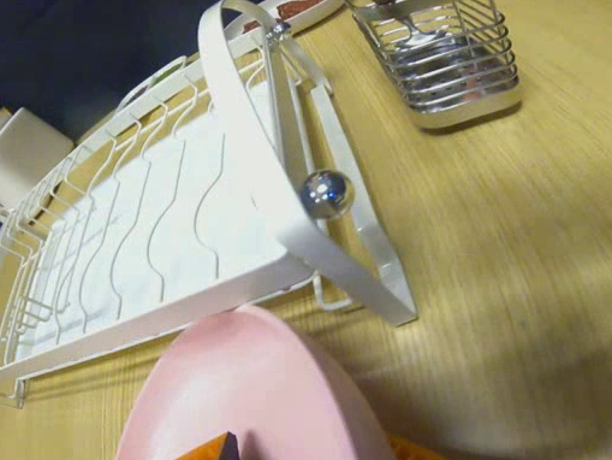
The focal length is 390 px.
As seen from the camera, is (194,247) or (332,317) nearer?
(332,317)

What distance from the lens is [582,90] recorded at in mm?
186

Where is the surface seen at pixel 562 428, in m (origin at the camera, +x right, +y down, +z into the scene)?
(0.098, 0.080, 0.106)

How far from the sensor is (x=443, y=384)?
0.463 feet

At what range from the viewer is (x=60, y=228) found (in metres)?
0.420

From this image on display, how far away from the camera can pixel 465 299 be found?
15.8 cm

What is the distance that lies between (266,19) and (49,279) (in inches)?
14.44

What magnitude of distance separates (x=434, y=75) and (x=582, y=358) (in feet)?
0.548

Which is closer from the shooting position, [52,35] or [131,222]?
[131,222]

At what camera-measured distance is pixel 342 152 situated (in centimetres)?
24.5

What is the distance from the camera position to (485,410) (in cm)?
12.6

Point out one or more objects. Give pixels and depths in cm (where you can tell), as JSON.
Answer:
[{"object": "pink plate", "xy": [285, 458]}, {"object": "white wire dish rack", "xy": [153, 229]}, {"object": "wooden table", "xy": [598, 229], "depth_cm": 14.2}, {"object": "wire basket", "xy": [447, 48]}, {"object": "white box", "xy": [15, 157], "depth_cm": 49.8}]

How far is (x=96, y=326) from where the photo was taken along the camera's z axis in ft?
0.923

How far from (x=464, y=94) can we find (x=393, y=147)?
6.0cm

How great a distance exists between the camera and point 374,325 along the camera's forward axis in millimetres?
172

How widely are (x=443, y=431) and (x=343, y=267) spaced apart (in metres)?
0.089

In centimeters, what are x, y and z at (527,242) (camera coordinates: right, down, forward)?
(9.9, 0.3, 15.8)

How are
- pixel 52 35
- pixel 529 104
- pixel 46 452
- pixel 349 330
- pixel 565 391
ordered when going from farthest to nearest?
pixel 52 35 > pixel 46 452 > pixel 529 104 > pixel 349 330 > pixel 565 391
